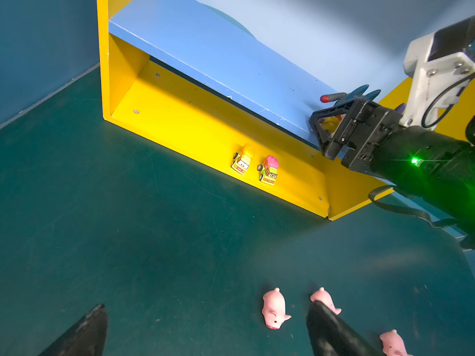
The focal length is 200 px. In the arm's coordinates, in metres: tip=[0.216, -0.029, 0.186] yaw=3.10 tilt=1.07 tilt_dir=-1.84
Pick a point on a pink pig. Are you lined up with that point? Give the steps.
Pink pig: at (274, 300)
Where the gripper would land if lowered vertically: (149, 317)
Gap right in the image ≈ 0.167 m
Gap up in the image ≈ 0.019 m
Image right, in the arm's axes = (cos(yaw), sin(yaw)) = (cos(3.10), sin(3.10)) = (-0.999, 0.042)
Image up, in the arm's axes = (-sin(yaw), cos(yaw)) = (-0.042, -0.999)
Move = gap right · image right + gap up · image up = 0.167 · (-0.999, 0.042) + 0.019 · (-0.042, -0.999) = (-0.168, -0.012) m
Goal = tip + move = (0.216, -0.029) + (-0.168, -0.012) = (0.048, -0.041) m
Distance to move = √((-0.168)² + (-0.012)²) = 0.168 m
Lined up (within 0.02 m)? 0.168 ≥ 0.02, so no
